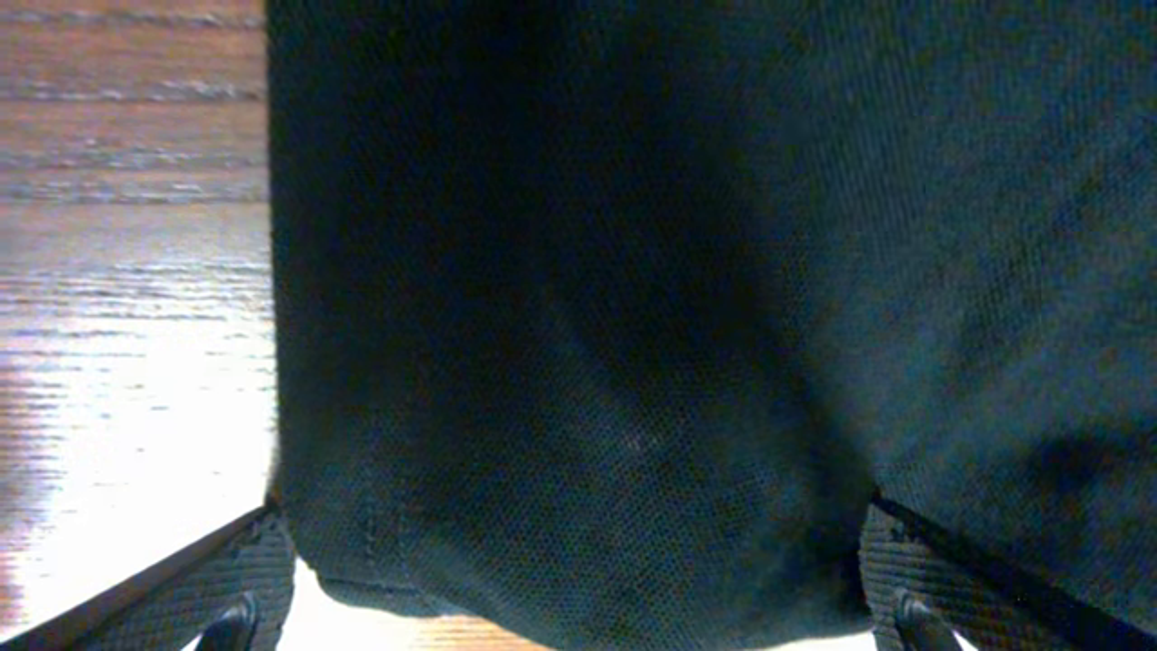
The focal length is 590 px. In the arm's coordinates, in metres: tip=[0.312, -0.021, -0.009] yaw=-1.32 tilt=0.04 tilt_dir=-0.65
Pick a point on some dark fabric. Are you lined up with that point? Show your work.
Dark fabric: pixel (716, 254)
Going straight down, the gripper lands at: (574, 534)
Error right in the picture ~ 0.019 m
Error up in the picture ~ 0.047 m
Picture right, in the arm's axes = (cos(yaw), sin(yaw)) = (cos(-1.32), sin(-1.32)) = (0.248, -0.969)
Picture up, in the arm's axes = (-sin(yaw), cos(yaw)) = (0.969, 0.248)
Move = error right * picture right + error up * picture up = 0.019 * (0.248, -0.969) + 0.047 * (0.969, 0.248) = (0.050, -0.007) m
Target = tip + move = (0.312, -0.021) + (0.050, -0.007) = (0.362, -0.028) m
Distance to move = sqrt(0.050**2 + (-0.007)**2) = 0.050 m
Lined up (within 0.02 m)? 0.050 >= 0.02, so no
